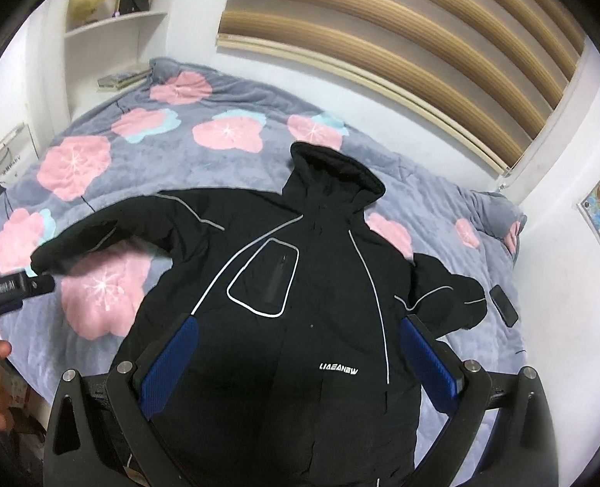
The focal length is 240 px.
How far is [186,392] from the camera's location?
271 mm

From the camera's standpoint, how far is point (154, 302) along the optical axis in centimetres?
33.1

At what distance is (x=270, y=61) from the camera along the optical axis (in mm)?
749

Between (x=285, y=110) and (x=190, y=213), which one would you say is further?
(x=285, y=110)

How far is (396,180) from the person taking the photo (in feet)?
2.640

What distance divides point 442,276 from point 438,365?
0.528 m

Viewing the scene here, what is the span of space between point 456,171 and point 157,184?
114.0 cm

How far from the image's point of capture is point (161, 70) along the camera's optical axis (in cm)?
73.9

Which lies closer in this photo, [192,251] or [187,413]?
[187,413]

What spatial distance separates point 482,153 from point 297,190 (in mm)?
846

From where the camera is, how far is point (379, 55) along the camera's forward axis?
0.614m

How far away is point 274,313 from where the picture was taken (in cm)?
39.5

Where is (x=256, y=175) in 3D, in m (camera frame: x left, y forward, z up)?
(0.118, 0.613, 0.181)

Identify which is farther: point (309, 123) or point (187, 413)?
point (309, 123)

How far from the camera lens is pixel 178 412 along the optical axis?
24.6 cm

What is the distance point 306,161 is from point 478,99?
0.750 meters

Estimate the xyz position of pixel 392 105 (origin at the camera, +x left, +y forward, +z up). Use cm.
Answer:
(-36.6, 77.3, 54.7)

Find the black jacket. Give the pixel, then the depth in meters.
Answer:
(287, 299), 0.417 meters
